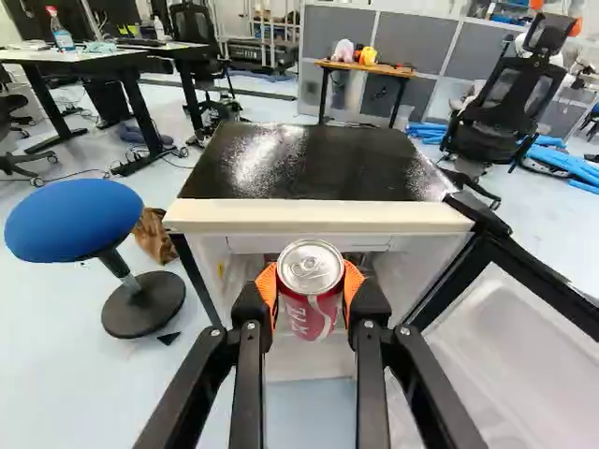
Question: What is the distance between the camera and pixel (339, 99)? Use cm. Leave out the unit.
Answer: 294.2

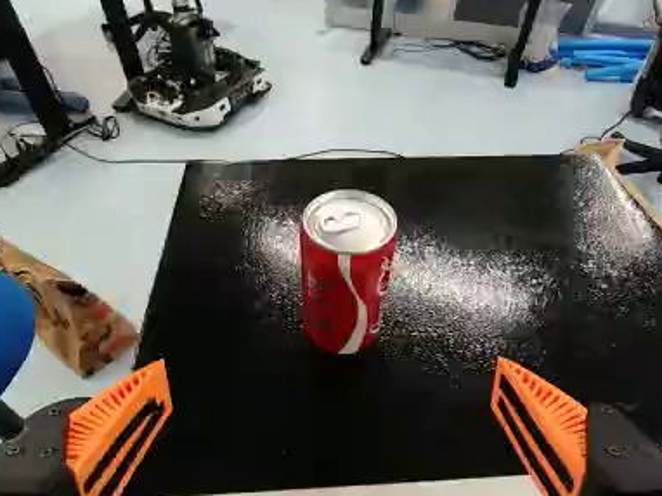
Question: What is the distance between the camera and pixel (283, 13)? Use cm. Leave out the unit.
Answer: 333.1

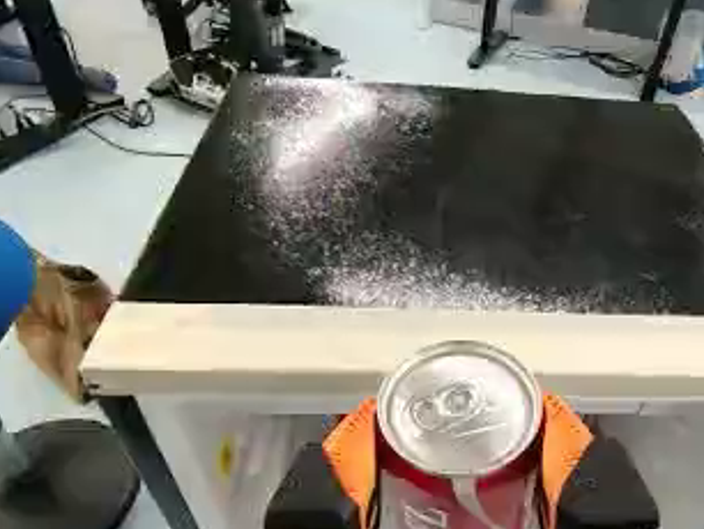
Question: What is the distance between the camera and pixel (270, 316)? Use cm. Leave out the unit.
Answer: 32.4

